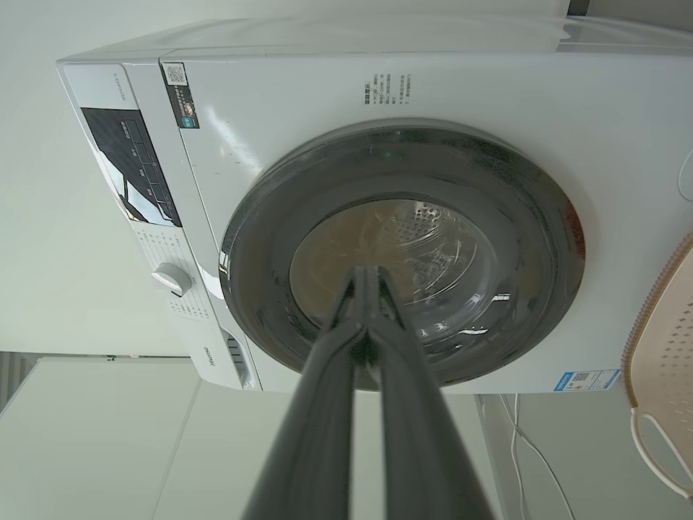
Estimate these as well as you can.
- Is the camera closer to point (538, 426) than to point (160, 102)?
- nope
- I want the one farther from the camera, point (387, 42) or point (253, 318).
- point (253, 318)
- Please tell me the depth of point (616, 107) as seen from the camera.
- approximately 365 mm
- point (413, 91) or point (227, 418) nearer to camera
- point (413, 91)
